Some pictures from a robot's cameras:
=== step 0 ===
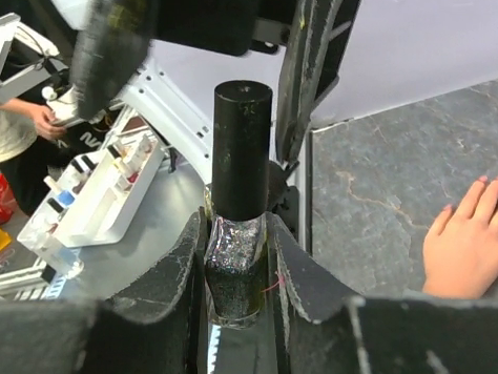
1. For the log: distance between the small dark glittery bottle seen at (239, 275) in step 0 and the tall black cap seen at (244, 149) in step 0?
Roughly 35 mm.
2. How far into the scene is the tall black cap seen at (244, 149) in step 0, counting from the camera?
Roughly 104 mm.
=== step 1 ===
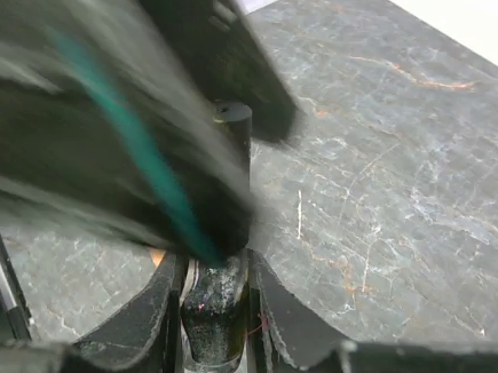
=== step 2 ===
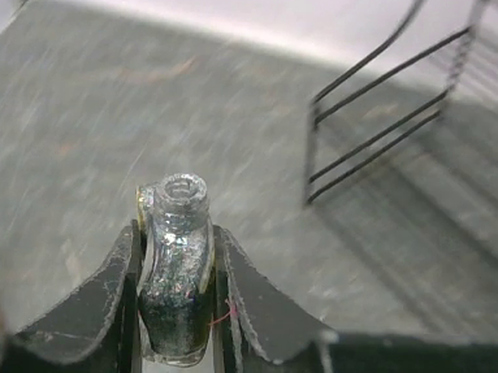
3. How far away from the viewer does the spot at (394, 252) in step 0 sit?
Roughly 518 mm.
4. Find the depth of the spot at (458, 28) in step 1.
Roughly 715 mm.
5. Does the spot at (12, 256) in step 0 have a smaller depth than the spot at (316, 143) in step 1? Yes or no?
No.
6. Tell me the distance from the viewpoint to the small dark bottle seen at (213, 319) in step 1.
Roughly 113 mm.
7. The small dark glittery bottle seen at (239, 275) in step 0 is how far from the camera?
Roughly 114 mm.
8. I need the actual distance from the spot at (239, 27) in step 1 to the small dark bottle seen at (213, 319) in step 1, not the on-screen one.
Roughly 83 mm.
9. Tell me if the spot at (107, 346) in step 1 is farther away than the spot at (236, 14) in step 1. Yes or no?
No.
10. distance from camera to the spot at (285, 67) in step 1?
Roughly 687 mm.
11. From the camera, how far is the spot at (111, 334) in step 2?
Roughly 78 mm.
